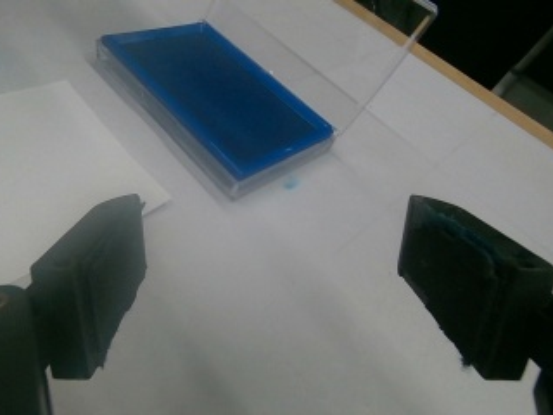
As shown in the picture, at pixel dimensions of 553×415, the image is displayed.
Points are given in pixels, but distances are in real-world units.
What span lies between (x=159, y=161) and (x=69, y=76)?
0.083 meters

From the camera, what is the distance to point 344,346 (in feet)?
0.537

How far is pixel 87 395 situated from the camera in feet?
0.390

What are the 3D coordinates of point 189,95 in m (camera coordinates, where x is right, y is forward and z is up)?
(-0.051, 0.214, 0.065)

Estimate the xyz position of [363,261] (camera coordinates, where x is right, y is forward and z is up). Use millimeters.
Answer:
(44, 198, -28)

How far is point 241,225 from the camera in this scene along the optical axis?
18.6 centimetres

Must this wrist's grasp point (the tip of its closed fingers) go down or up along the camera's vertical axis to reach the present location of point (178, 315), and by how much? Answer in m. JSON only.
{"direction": "down", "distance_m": 0.037}

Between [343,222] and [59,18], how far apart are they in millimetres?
234

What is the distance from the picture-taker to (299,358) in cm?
15.3

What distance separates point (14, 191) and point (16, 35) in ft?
0.422

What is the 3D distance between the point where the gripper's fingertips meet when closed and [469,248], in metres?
0.053

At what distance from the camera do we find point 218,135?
0.656ft

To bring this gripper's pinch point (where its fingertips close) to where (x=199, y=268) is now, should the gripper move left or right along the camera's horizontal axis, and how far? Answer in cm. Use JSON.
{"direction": "left", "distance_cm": 3.3}

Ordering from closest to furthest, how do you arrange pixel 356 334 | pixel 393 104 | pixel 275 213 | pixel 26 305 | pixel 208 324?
pixel 26 305
pixel 208 324
pixel 356 334
pixel 275 213
pixel 393 104

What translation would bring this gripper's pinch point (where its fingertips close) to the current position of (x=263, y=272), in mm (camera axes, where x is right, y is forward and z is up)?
(-5, 60, -23)

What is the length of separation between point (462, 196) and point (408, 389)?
0.153 meters

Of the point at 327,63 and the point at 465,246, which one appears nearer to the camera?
the point at 465,246

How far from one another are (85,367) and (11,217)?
11.4 centimetres

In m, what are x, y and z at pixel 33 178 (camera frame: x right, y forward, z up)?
(-0.111, 0.161, 0.013)

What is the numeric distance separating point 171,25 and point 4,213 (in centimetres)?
20.6

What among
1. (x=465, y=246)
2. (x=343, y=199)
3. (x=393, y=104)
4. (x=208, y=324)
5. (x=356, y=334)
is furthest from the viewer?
(x=393, y=104)

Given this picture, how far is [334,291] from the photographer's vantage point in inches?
7.09

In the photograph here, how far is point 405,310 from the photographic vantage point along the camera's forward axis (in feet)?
0.616

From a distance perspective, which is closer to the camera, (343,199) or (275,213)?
(275,213)

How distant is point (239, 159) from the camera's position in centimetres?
19.3

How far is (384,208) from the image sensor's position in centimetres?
23.2

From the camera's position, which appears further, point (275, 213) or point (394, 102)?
point (394, 102)
